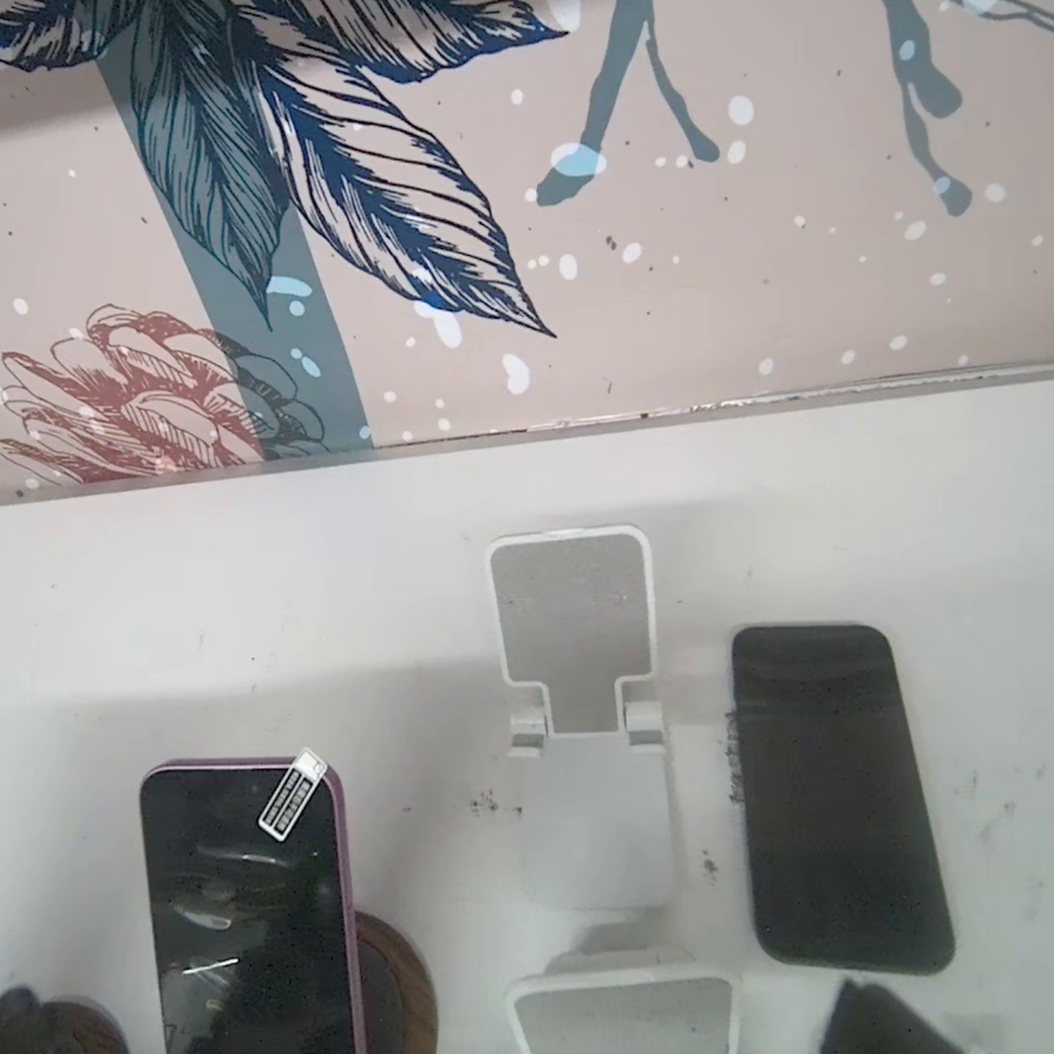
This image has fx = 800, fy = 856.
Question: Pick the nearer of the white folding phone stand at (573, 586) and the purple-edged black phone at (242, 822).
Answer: purple-edged black phone

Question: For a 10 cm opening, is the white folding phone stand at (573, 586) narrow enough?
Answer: yes

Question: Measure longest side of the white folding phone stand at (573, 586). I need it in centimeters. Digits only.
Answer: 15.6

